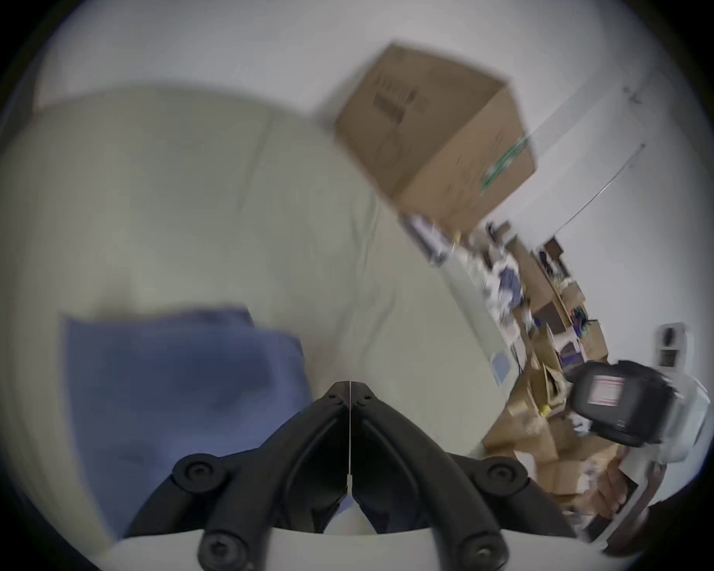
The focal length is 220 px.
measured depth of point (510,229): 219.9 centimeters.
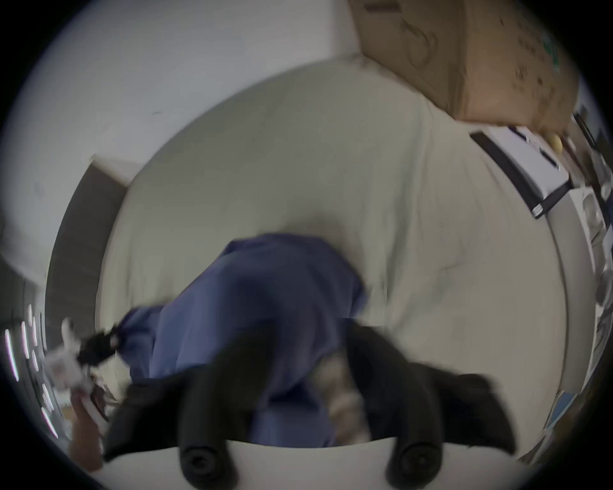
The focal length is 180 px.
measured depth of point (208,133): 37.1 centimeters.
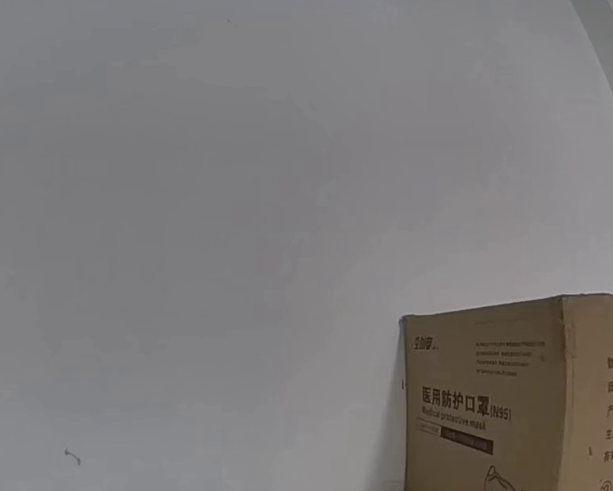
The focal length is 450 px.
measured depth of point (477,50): 162.7 centimeters.
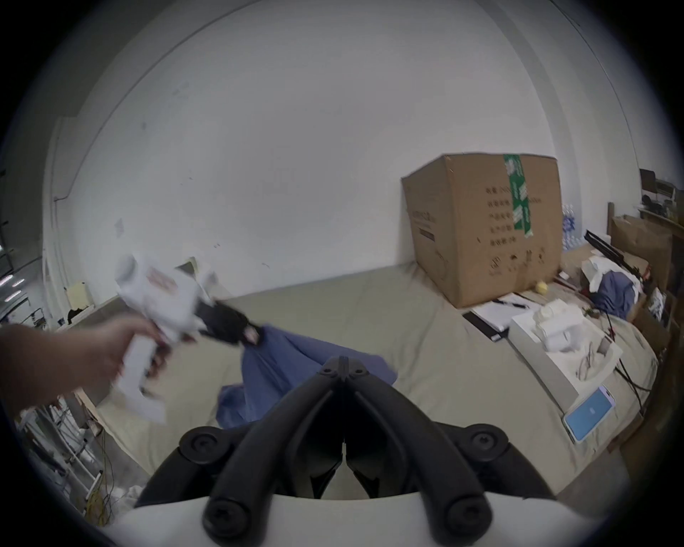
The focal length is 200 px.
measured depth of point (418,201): 83.6 centimeters.
